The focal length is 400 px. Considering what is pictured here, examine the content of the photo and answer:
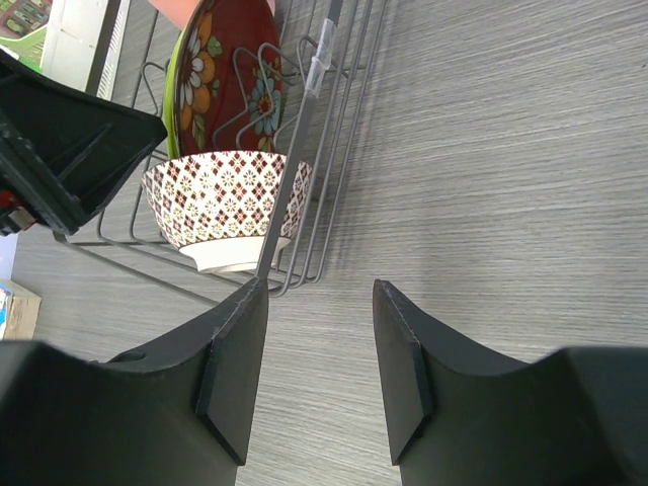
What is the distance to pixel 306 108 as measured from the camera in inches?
8.36

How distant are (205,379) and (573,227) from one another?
237 mm

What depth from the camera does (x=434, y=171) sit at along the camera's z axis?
0.286 meters

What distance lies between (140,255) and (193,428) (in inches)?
17.24

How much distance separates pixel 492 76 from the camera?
27.4 cm

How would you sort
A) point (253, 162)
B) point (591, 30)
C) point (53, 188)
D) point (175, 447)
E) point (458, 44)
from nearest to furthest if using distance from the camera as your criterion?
1. point (175, 447)
2. point (53, 188)
3. point (253, 162)
4. point (591, 30)
5. point (458, 44)

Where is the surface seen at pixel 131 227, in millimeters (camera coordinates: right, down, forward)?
(-235, -18, 476)

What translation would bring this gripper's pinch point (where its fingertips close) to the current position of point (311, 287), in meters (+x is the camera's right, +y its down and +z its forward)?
(-0.009, 0.019, 0.179)

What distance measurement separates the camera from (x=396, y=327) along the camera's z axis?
0.327ft

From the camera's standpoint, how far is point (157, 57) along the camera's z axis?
1.669ft

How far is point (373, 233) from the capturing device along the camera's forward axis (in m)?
0.305

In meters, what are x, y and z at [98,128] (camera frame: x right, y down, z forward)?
(-0.110, -0.055, 0.190)

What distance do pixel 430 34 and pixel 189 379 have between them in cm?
31.8

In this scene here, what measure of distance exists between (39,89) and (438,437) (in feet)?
0.645

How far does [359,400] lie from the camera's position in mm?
290

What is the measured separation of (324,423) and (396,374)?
0.747 feet

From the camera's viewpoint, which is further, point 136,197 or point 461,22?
point 136,197

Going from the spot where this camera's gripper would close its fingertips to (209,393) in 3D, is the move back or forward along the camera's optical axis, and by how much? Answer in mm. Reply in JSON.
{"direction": "back", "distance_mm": 73}

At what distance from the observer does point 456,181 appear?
276 millimetres

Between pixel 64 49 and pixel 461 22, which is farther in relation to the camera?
pixel 64 49

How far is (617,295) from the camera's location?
0.219 meters

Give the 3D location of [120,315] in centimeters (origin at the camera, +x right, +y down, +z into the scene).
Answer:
(-24.1, 8.6, 46.3)

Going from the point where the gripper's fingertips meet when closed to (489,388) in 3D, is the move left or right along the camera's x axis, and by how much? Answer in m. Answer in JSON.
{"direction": "right", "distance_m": 0.022}

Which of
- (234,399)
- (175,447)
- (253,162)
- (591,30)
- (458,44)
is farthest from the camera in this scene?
(458,44)

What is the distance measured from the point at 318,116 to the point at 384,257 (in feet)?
0.468

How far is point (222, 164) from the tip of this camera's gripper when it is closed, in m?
0.107

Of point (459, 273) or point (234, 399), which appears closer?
point (234, 399)
